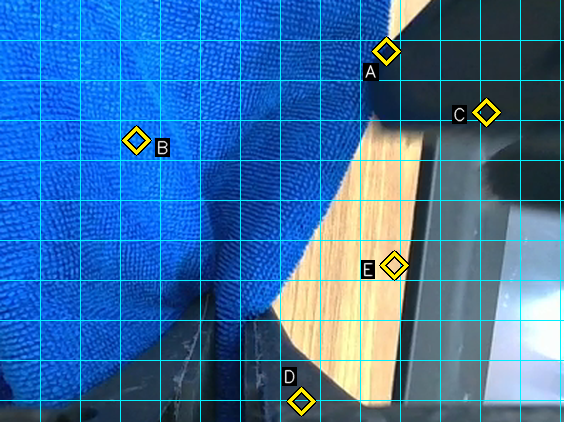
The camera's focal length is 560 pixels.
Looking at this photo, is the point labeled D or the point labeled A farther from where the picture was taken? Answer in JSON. {"answer": "point labeled A"}
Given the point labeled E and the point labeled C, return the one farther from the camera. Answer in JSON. {"answer": "point labeled E"}
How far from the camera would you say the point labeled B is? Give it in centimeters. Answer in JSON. {"answer_cm": 11.4}
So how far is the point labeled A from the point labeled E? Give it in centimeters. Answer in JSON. {"answer_cm": 16.6}
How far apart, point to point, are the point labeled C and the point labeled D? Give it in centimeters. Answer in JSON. {"answer_cm": 5.2}
